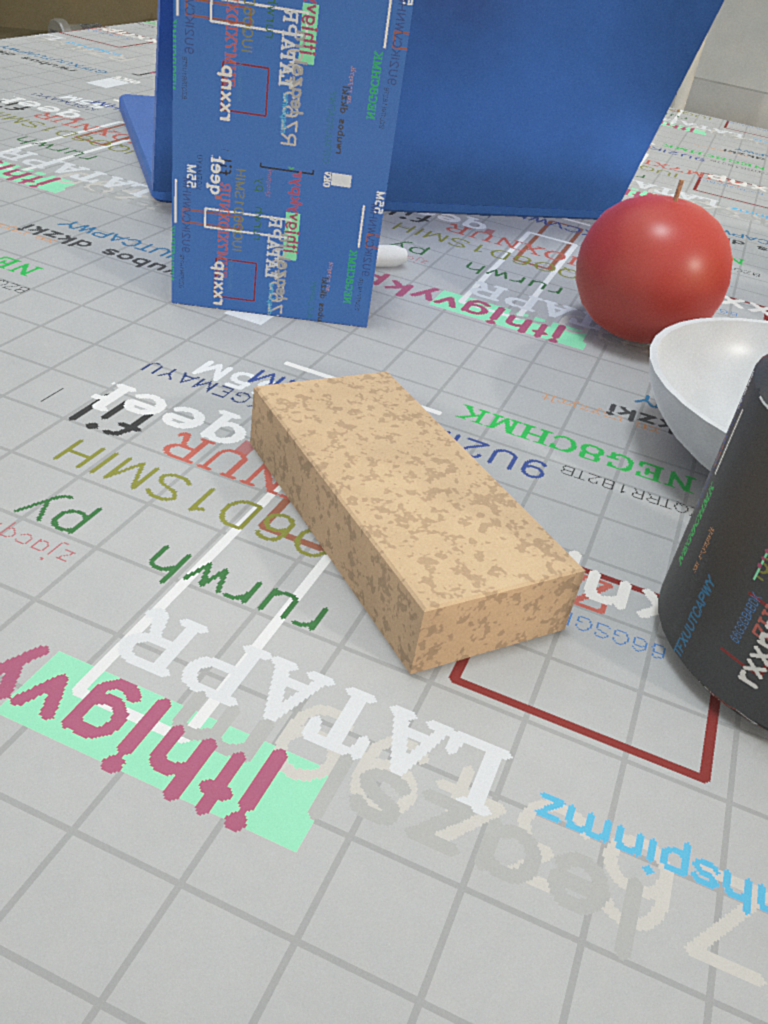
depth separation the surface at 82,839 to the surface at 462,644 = 0.059 m
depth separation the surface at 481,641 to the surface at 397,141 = 0.296 m
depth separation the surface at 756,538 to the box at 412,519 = 0.038 m
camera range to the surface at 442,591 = 0.253 m
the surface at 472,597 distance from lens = 0.254 m
